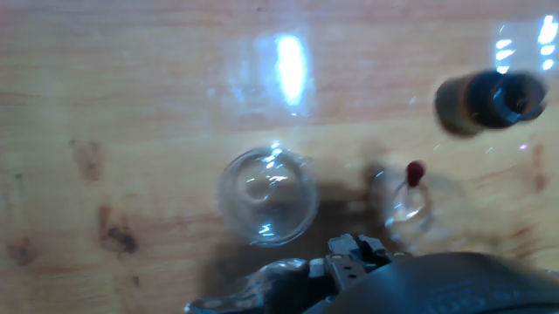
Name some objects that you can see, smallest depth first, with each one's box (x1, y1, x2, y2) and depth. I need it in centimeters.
1. dark glass bottle: [435, 71, 547, 136]; 33.8 cm
2. clear glass cup: [218, 147, 319, 247]; 41.2 cm
3. clear bottle with red cap: [371, 161, 479, 255]; 42.0 cm

